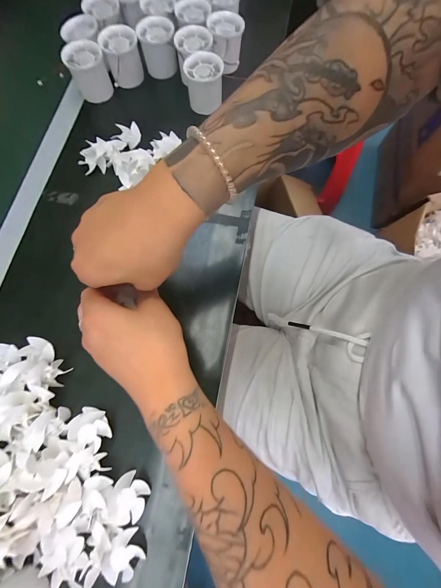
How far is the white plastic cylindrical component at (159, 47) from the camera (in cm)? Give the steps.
Endpoints: (150, 16), (169, 78)
Physical span ≈ 10.6 cm
Span in the image = √((169 - 150)² + (78 - 16)²) = 65 px
Focal length ≈ 250 px
Distance from the camera = focal length × physical span / span in the image = 250 × 10.6 / 65 = 40.8 cm
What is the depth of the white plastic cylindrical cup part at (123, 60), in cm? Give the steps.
Endpoints: (110, 25), (137, 87)
Physical span ≈ 10.6 cm
Span in the image = √((137 - 110)² + (87 - 25)²) = 68 px
Distance from the camera = focal length × physical span / span in the image = 250 × 10.6 / 68 = 39.0 cm
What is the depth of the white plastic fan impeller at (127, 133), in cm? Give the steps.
Endpoints: (111, 138), (141, 138)
Physical span ≈ 4.6 cm
Span in the image = 141 - 111 = 30 px
Distance from the camera = focal length × physical span / span in the image = 250 × 4.6 / 30 = 38.3 cm
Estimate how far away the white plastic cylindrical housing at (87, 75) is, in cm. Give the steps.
Endpoints: (74, 41), (104, 102)
Physical span ≈ 10.5 cm
Span in the image = √((104 - 74)² + (102 - 41)²) = 68 px
Distance from the camera = focal length × physical span / span in the image = 250 × 10.5 / 68 = 38.6 cm
